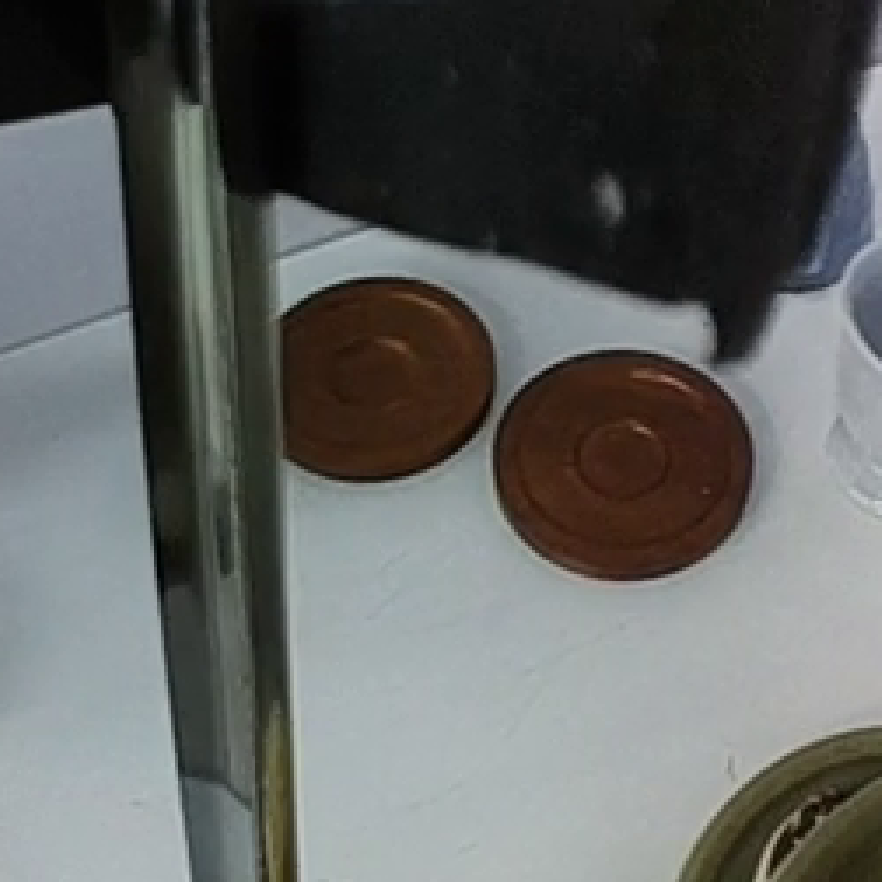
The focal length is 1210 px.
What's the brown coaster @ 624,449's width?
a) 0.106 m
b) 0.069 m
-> a
